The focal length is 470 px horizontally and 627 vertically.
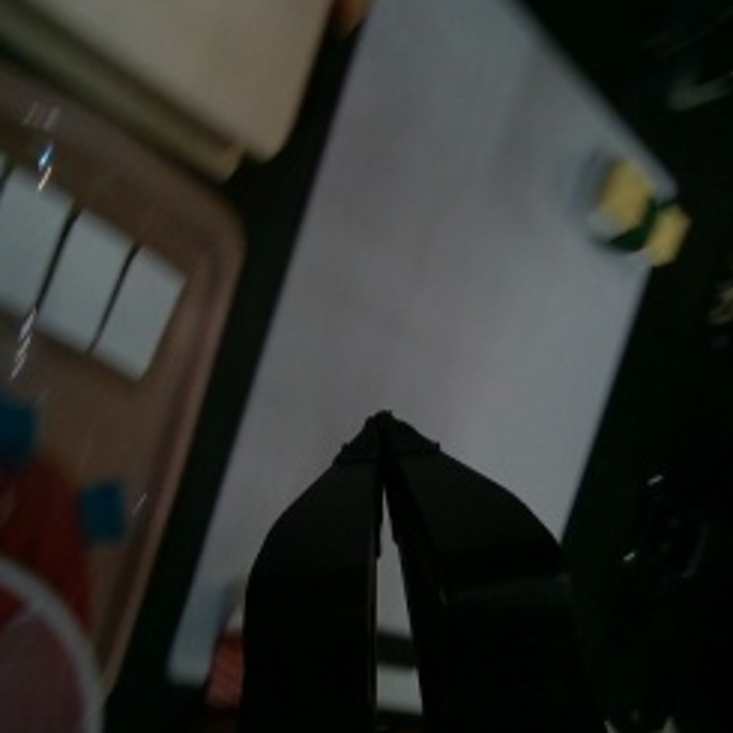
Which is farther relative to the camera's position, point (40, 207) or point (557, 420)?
point (557, 420)

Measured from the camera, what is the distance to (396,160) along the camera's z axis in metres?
0.26

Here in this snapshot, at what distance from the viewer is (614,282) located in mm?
347

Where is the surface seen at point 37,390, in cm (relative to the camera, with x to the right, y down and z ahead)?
(-15.0, 0.8, 21.4)

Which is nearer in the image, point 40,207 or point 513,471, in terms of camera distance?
point 40,207

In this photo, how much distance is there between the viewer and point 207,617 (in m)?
0.27

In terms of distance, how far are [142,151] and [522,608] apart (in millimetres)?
216

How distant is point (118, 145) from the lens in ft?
0.69

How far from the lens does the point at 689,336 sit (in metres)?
0.39

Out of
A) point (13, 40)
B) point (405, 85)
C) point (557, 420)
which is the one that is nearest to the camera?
point (13, 40)

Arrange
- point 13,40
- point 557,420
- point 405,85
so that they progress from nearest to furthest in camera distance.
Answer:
point 13,40 → point 405,85 → point 557,420

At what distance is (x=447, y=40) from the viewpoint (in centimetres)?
26.3

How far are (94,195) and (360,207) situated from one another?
129 millimetres

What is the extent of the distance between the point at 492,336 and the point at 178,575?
21.9cm

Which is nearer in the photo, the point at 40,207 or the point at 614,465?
the point at 40,207

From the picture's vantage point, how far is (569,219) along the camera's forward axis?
12.53 inches

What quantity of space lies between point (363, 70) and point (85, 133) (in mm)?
135

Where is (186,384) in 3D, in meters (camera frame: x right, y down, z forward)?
(-0.090, 0.007, 0.235)

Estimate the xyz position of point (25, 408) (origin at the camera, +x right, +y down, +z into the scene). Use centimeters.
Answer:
(-15.5, 1.4, 21.3)

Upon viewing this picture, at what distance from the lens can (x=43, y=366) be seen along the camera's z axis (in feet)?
0.70

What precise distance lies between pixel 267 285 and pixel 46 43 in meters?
0.12

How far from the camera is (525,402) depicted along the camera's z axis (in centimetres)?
33.3

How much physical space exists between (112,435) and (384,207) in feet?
0.55
